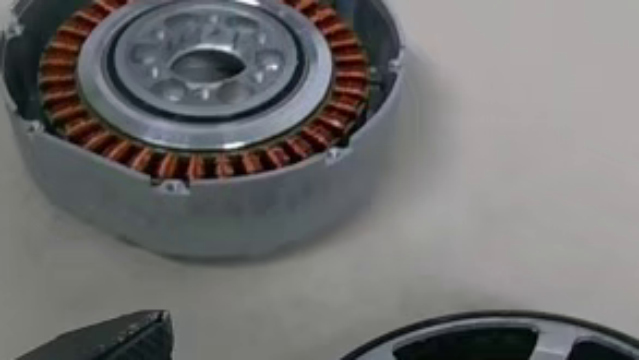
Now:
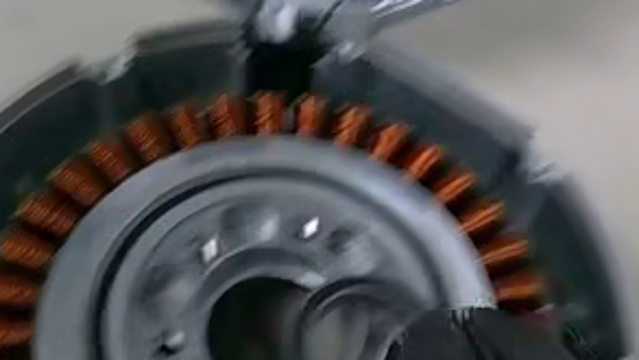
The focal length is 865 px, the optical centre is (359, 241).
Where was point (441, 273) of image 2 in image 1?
[299, 38]
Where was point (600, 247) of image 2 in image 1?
[385, 8]
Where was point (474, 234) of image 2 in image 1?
[317, 22]
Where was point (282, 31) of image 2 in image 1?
out of view
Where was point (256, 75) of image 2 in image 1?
out of view
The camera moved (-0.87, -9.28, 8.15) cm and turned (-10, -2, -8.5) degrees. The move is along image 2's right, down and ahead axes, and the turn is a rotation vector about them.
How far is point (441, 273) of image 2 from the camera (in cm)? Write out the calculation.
Same point in image 1: (299, 38)
Lens distortion: small
Without the rotation = (299, 38) rotated by (10, 2, 8.5) degrees = (371, -134)
Shift in y = -134 - 273 = -407 px
Pixels from centre = -134 - 241 = -375 px
Depth = (focal length × move down - pixels from centre × move ahead) / shift = (865 × (-9.28) - (-375) × 8.15) / (-407) = (-8027.2 - (-3056.25)) / (-407) = -4970.95 / (-407) = 12.2 cm
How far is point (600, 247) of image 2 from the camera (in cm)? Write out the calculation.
Same point in image 1: (385, 8)
Lens distortion: small
Without the rotation = (385, 8) rotated by (10, 2, 8.5) degrees = (466, -155)
Shift in y = -155 - 247 = -402 px
Pixels from centre = -155 - 241 = -396 px
Depth = (focal length × move down - pixels from centre × move ahead) / shift = (865 × (-9.28) - (-396) × 8.15) / (-402) = (-8027.2 - (-3227.4)) / (-402) = -4799.8 / (-402) = 11.9 cm
